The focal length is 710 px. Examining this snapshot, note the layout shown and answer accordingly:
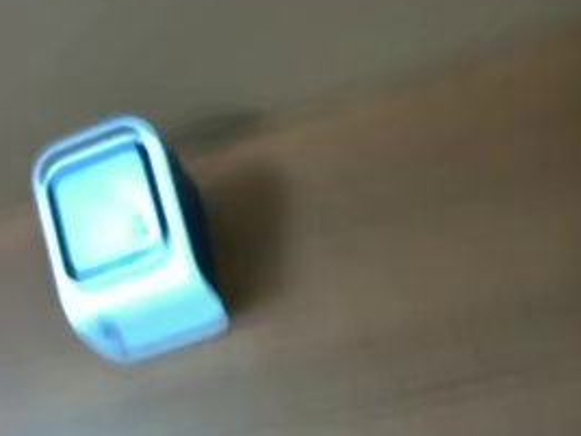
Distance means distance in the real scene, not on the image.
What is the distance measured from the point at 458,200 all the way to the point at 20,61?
0.956 ft

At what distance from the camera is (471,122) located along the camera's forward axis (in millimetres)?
477

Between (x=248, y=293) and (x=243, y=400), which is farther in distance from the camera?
(x=248, y=293)

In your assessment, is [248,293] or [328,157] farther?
[328,157]

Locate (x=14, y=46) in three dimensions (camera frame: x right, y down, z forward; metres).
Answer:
(-0.168, -0.104, 0.458)

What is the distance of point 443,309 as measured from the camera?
1.371ft

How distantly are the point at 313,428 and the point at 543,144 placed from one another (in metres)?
0.233

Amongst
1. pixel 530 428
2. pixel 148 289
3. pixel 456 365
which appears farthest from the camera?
pixel 148 289

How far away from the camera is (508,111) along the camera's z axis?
0.470 m

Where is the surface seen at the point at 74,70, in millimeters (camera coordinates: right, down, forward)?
(-137, -94, 477)

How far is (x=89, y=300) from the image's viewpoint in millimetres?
437

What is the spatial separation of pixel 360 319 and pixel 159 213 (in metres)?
0.139

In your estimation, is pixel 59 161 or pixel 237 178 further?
pixel 237 178

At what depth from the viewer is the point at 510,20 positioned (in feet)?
1.582

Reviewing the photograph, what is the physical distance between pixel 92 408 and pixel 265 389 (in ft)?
0.403

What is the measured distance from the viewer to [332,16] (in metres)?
0.463

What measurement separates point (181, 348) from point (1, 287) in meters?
0.172

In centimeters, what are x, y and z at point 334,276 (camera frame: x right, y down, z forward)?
(3.0, 3.8, 45.6)

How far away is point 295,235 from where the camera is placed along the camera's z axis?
483 mm

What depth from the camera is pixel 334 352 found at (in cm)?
42.9

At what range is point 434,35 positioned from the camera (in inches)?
19.15

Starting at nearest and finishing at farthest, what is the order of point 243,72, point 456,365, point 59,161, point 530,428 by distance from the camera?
1. point 530,428
2. point 456,365
3. point 59,161
4. point 243,72

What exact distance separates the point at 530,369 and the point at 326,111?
0.804ft
